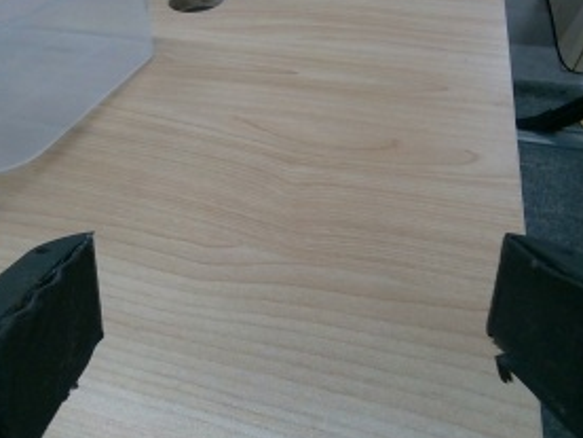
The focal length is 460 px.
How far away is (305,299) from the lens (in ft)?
0.654

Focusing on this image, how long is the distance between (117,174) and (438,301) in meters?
0.177

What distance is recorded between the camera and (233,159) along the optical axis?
25.7 centimetres

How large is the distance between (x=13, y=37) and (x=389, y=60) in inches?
9.05

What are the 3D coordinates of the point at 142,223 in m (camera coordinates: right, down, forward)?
(-0.075, 0.002, 0.227)

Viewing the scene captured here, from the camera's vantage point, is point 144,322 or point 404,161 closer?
point 144,322

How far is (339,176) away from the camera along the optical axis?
9.79 inches

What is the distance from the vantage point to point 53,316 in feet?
0.238

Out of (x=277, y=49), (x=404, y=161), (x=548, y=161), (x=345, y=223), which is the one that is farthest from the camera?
(x=548, y=161)

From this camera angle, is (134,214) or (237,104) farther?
(237,104)

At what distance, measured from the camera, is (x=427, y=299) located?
0.199 m

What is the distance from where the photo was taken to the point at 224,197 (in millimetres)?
239

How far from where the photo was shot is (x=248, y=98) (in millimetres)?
295

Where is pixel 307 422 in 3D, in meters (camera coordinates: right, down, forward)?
(0.006, 0.073, 0.166)

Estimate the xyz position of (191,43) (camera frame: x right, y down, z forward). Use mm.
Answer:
(-76, -133, 344)

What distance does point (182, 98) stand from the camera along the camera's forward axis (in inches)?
11.67

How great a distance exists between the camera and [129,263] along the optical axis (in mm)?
211

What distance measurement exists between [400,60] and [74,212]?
232mm

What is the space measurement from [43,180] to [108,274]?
0.082m

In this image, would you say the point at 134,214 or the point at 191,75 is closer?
the point at 134,214

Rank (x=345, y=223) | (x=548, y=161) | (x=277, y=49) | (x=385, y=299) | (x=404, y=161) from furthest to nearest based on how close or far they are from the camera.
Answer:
(x=548, y=161) > (x=277, y=49) > (x=404, y=161) > (x=345, y=223) > (x=385, y=299)

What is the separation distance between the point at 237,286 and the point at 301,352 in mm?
41

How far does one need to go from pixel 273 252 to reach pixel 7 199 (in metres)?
0.149
